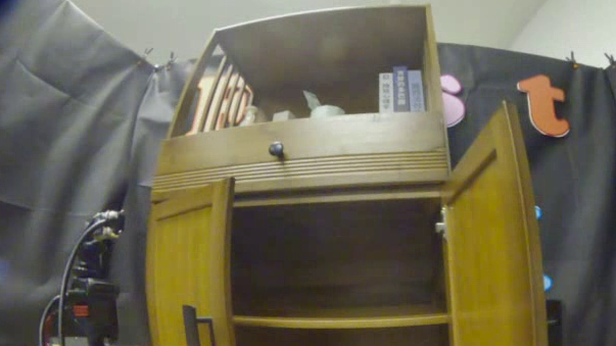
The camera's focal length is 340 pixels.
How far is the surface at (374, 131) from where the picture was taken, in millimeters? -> about 530 millimeters
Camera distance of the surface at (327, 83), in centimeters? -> about 101.9 centimeters
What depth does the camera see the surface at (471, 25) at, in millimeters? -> about 2044 millimeters
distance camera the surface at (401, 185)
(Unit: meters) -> about 0.491 meters
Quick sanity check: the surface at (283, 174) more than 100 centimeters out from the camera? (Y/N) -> N
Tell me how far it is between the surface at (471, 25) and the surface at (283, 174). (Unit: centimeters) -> about 230.8 centimeters
